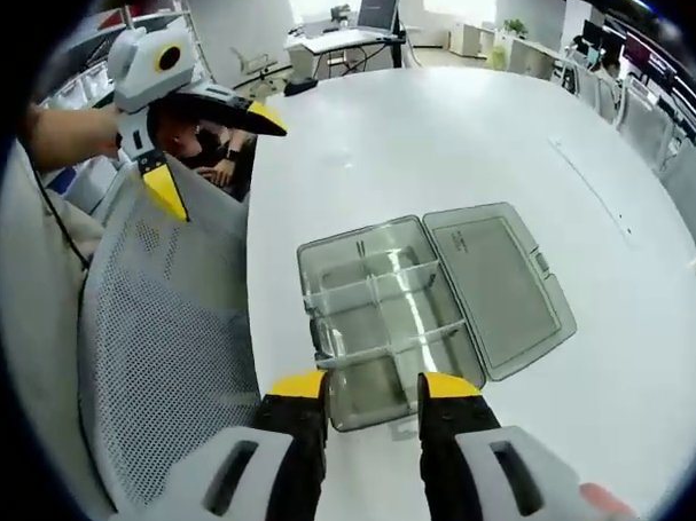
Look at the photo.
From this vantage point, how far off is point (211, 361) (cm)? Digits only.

21.4

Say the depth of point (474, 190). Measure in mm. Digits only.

280

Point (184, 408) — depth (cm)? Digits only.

15.8

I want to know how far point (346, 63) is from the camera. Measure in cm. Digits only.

200.4

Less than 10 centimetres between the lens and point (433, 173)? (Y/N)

N.

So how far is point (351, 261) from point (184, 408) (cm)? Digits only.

23.4

